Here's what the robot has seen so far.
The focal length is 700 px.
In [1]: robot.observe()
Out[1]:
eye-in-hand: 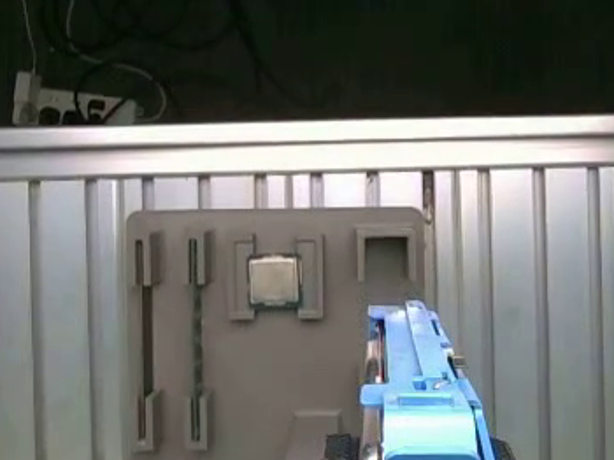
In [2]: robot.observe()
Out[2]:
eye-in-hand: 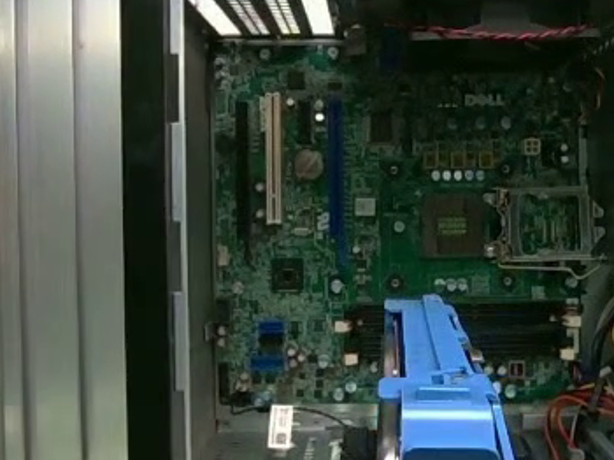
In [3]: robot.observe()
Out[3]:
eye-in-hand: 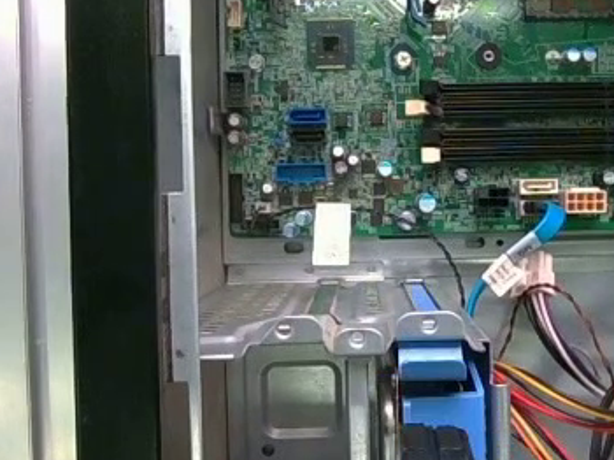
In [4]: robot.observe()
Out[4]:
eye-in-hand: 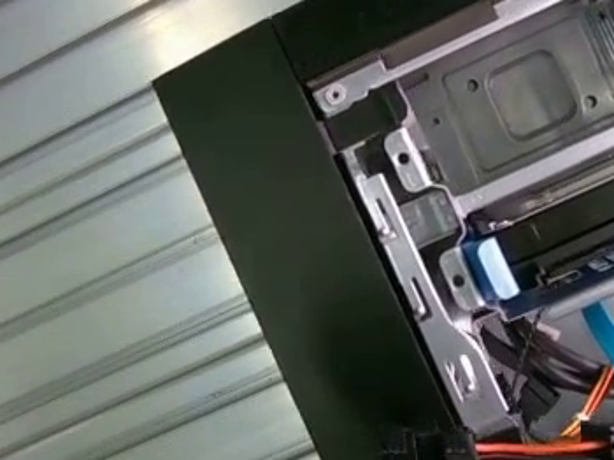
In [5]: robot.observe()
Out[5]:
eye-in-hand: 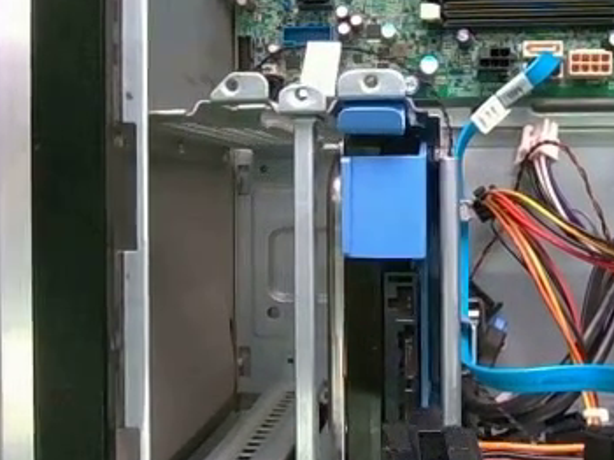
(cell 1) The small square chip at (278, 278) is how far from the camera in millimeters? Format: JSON {"estimate_mm": 479}
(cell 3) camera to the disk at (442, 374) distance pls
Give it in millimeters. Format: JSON {"estimate_mm": 171}
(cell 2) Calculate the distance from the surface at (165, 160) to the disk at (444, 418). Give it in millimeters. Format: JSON {"estimate_mm": 217}
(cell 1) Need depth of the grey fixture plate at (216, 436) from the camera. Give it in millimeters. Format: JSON {"estimate_mm": 499}
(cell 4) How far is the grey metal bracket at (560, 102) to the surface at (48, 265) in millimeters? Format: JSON {"estimate_mm": 283}
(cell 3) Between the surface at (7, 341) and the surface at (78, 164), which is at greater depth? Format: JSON {"estimate": "surface at (7, 341)"}
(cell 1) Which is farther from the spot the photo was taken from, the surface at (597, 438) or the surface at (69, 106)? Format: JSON {"estimate": "surface at (69, 106)"}
